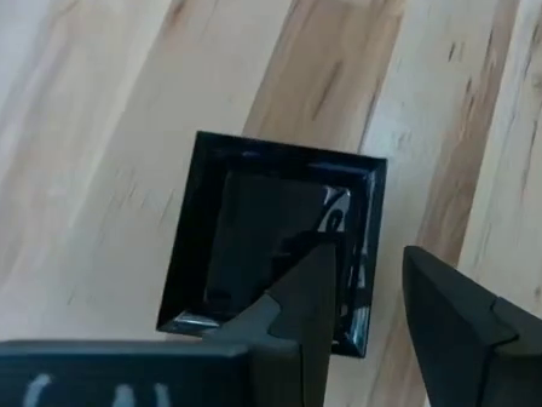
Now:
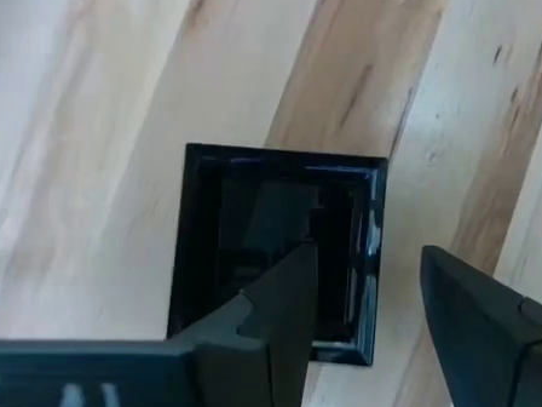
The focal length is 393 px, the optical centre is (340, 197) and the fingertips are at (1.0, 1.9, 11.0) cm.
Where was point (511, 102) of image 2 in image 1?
[466, 92]
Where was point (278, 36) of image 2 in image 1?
[255, 37]
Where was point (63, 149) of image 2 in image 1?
[36, 142]
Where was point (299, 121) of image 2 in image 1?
[275, 112]
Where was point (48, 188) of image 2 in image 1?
[18, 180]
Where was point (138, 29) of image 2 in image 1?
[119, 28]
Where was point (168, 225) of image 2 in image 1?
[147, 211]
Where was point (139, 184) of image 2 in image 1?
[117, 172]
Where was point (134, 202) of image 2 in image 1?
[112, 190]
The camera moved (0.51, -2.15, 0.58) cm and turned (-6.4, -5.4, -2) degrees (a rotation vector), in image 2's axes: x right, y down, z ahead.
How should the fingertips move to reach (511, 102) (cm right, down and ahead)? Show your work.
In image 1: (466, 92)
Lens distortion: small
With the camera's turn undone = (466, 92) rotated by (6.4, 5.4, 2) degrees = (519, 44)
Disparity in y = 44 − 102 = -58 px
Pixels from centre = 44 − 197 = -153 px
Depth = (focal length × move down − pixels from centre × move ahead) ÷ disparity = (393 × (-2.15) − (-153) × 0.58) ÷ (-58) = (-844.95 − (-88.74)) ÷ (-58) = -756.21 ÷ (-58) = 13.0 cm
Right of the camera = (x − centre x) × depth ÷ focal length = (511 − 340) × 13.0 ÷ 393 = 5.7 cm
Down from the camera = (y − centre y) × depth ÷ focal length = (102 − 197) × 13.0 ÷ 393 = -3.1 cm
Offset = (right, down, depth) − fingertips = (5.7, -3.1, 13.0) − (1.0, 1.9, 11.0) = (4.7, -5.0, 2.0) cm
Would the fingertips close on that exact spot? no
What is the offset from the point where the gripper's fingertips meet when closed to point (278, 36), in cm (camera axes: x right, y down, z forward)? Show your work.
In image 1: (255, 37)
Lens distortion: small
With the camera's turn undone = (255, 37) rotated by (6.4, 5.4, 2) degrees = (296, -16)
Disparity in y = -16 − 36 = -52 px
Pixels from centre = -16 − 197 = -213 px
Depth = (focal length × move down − pixels from centre × move ahead) ÷ disparity = (393 × (-2.15) − (-213) × 0.58) ÷ (-52) = (-844.95 − (-123.54)) ÷ (-52) = -721.41 ÷ (-52) = 13.9 cm
Right of the camera = (x − centre x) × depth ÷ focal length = (278 − 340) × 13.9 ÷ 393 = -2.2 cm
Down from the camera = (y − centre y) × depth ÷ focal length = (36 − 197) × 13.9 ÷ 393 = -5.7 cm
Offset = (right, down, depth) − fingertips = (-2.2, -5.7, 13.9) − (1.0, 1.9, 11.0) = (-3.2, -7.6, 2.9) cm
Would the fingertips close on that exact spot? no
